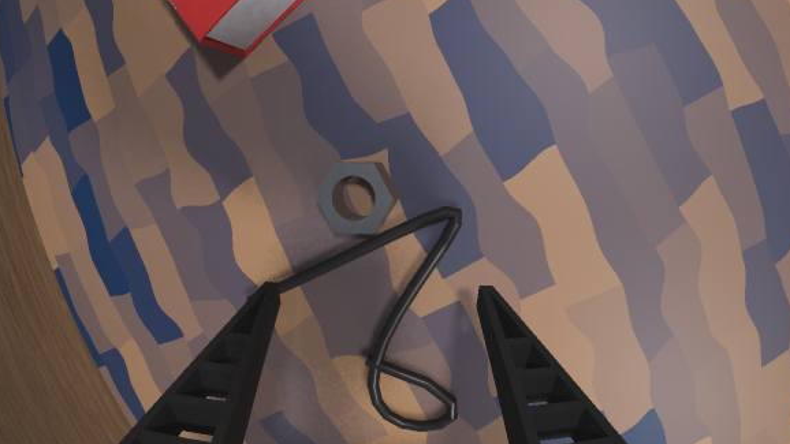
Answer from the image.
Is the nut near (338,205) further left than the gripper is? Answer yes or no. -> Yes
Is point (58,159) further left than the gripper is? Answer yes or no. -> Yes
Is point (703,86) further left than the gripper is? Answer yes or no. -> No
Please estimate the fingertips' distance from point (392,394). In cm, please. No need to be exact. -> 7 centimetres
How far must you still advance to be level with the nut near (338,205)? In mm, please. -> 37 millimetres
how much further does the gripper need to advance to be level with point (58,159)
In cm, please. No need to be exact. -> 9 centimetres
